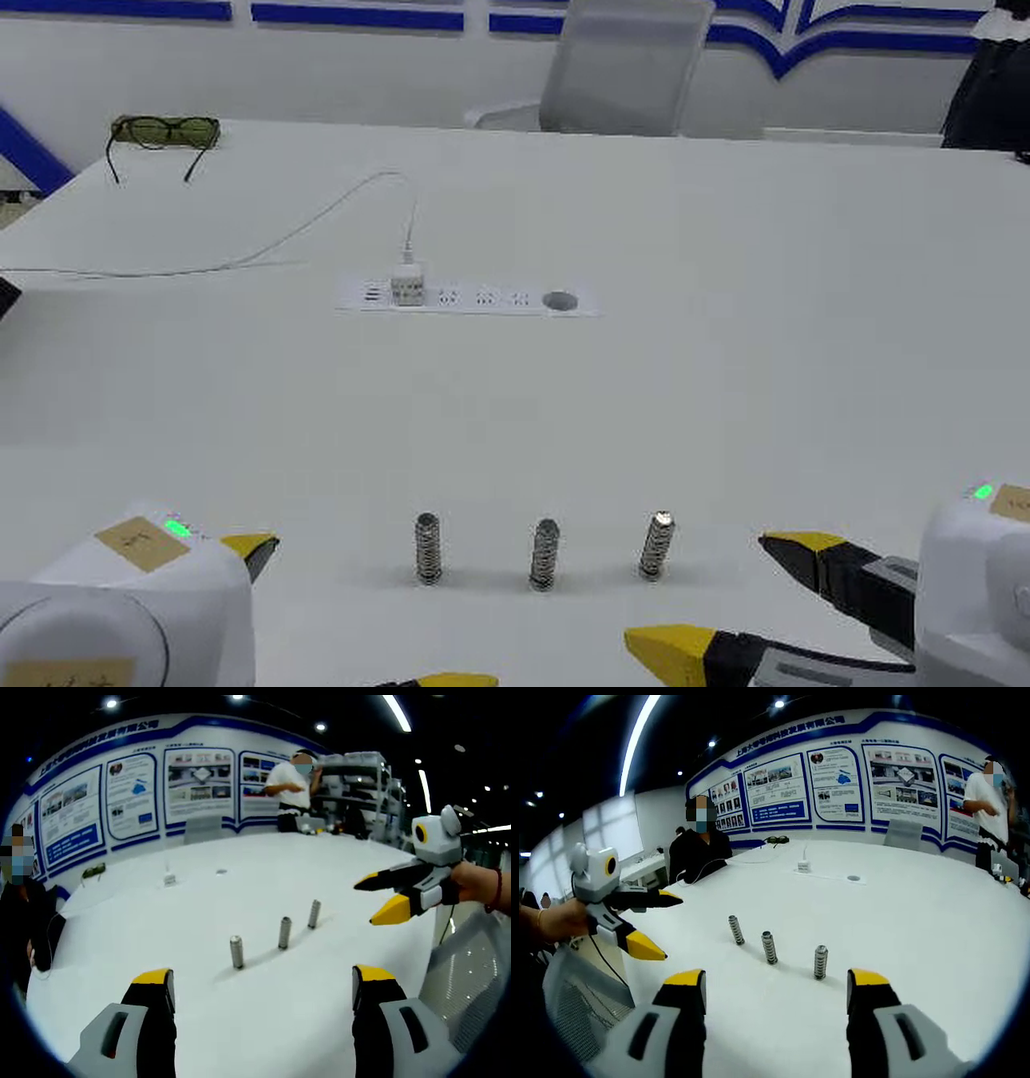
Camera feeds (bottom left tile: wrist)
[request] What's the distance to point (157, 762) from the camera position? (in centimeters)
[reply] Estimated at 130 centimeters.
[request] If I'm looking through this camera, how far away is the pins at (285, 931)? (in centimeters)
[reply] About 24 centimeters.
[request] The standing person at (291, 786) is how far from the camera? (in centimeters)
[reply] Close to 133 centimeters.
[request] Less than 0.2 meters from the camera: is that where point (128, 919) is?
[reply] No
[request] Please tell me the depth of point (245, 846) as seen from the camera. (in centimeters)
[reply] Approximately 88 centimeters.
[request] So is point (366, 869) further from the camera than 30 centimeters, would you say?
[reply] Yes
